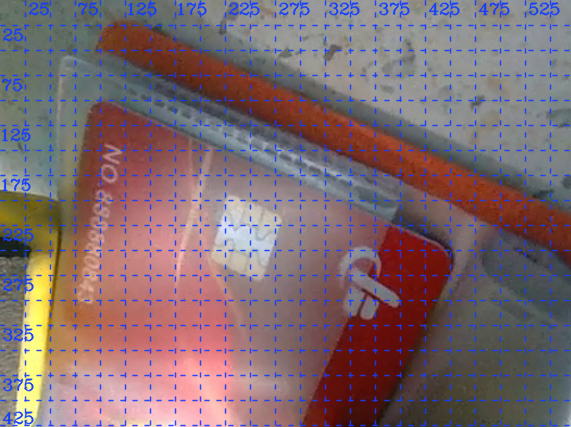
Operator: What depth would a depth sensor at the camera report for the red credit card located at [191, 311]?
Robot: 9.0 cm.
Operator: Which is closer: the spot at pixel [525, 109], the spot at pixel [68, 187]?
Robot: The spot at pixel [525, 109].
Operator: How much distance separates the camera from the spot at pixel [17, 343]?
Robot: 8.7 cm.
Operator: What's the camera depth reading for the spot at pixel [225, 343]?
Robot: 9.0 cm.
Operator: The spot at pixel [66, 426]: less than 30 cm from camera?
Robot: Yes.
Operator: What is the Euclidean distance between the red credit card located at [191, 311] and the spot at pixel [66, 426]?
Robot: 3.8 cm.
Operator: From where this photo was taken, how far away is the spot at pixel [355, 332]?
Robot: 8.2 cm.
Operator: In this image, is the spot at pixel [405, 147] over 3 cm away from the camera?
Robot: Yes.
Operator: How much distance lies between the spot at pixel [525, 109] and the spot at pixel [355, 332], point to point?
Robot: 3.7 cm.
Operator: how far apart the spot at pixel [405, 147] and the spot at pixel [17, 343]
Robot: 6.1 cm.
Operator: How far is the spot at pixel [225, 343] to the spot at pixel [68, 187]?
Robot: 3.4 cm.
